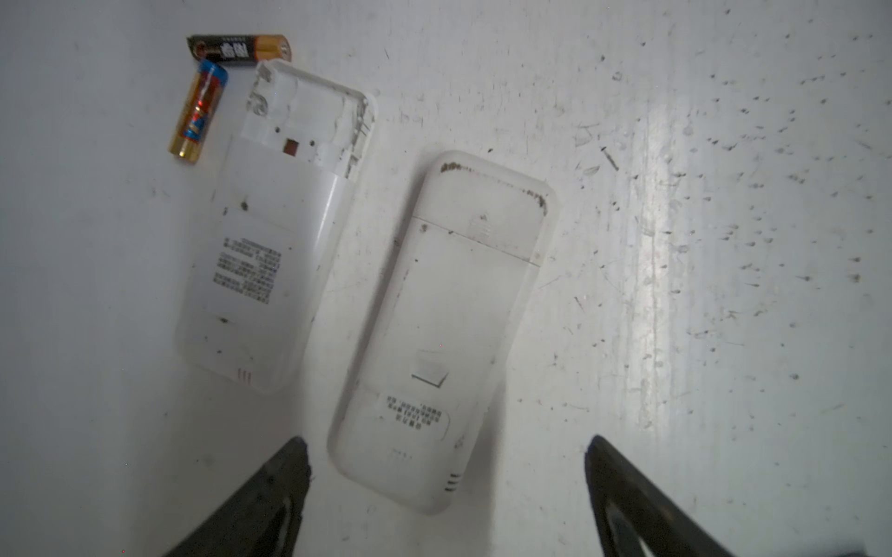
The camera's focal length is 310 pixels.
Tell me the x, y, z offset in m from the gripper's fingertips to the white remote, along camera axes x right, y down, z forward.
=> (-0.069, -0.062, 0.033)
